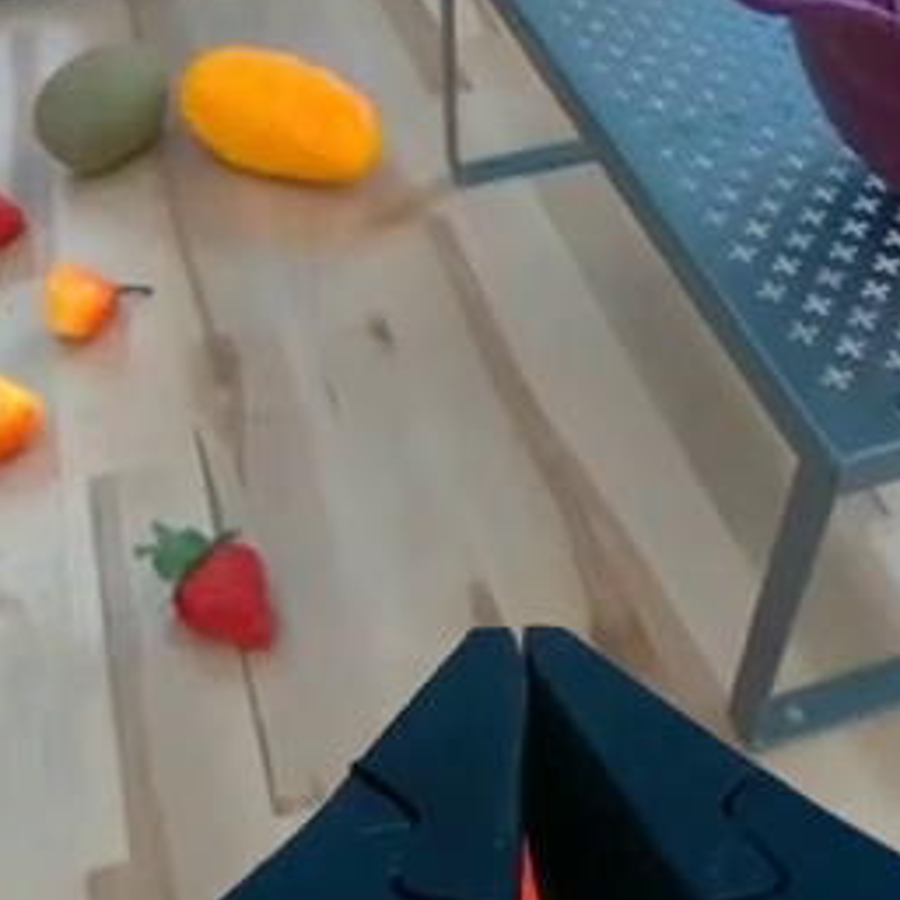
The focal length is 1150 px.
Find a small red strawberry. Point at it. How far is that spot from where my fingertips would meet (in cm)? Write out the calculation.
Where the fingertips would meet: pixel (538, 689), depth ~ 10.9 cm
Small red strawberry: pixel (208, 565), depth ~ 37.7 cm
Forward = object depth - fingertip depth = 37.7 - 10.9 = 26.8 cm
Right of the fingertips ~ -8.3 cm
Down from the fingertips ~ 0.5 cm
Straight-line distance = sqrt(forward**2 + right**2 + down**2) = sqrt(26.8**2 + (-8.3)**2 + 0.5**2) = 28.1 cm
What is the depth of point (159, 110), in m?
0.56
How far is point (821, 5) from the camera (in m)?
0.22
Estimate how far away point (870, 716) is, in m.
0.36
